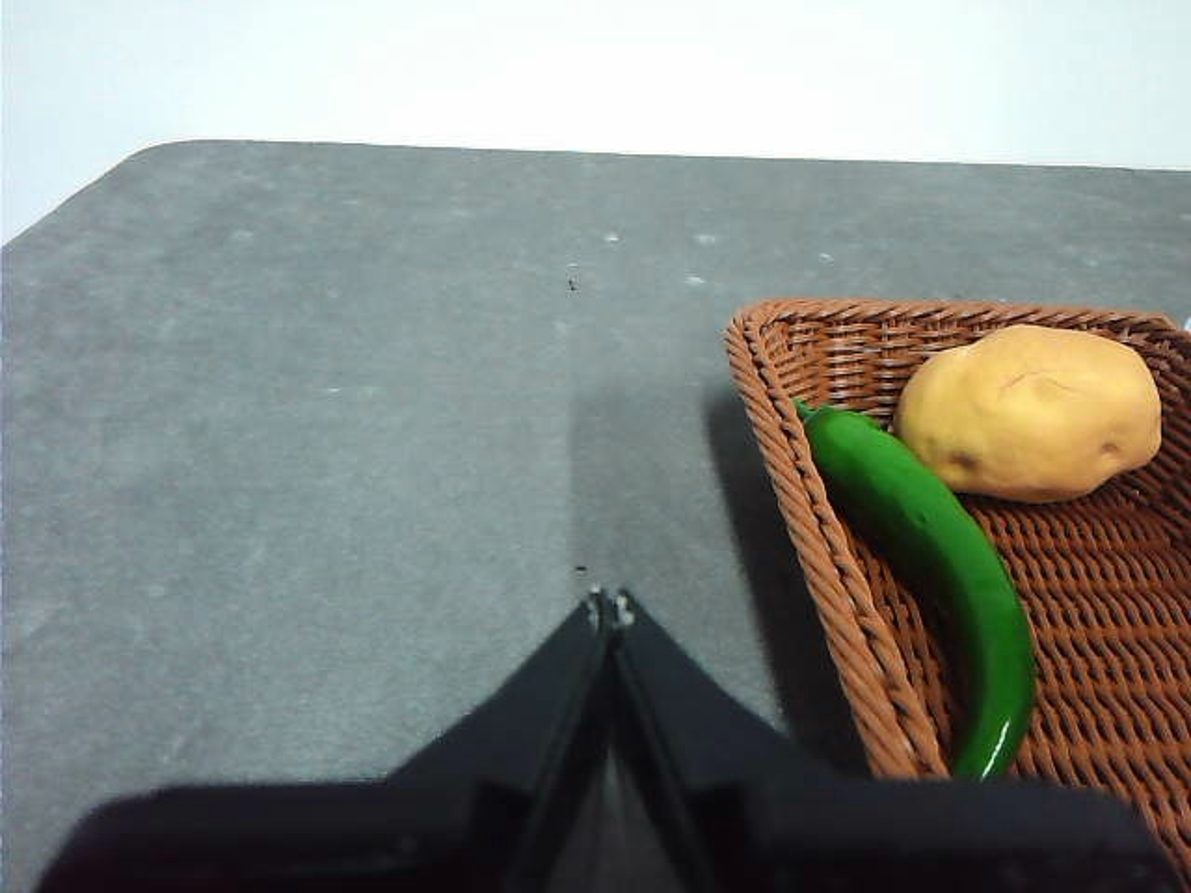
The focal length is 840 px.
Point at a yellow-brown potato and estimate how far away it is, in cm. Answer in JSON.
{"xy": [1031, 413], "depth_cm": 29.1}
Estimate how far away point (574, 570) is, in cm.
30.3
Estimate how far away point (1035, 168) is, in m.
0.76
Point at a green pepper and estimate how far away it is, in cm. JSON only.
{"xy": [890, 497], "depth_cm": 28.5}
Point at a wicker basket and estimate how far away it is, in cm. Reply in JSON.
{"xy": [1098, 562], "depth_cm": 30.1}
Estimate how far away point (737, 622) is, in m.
0.29
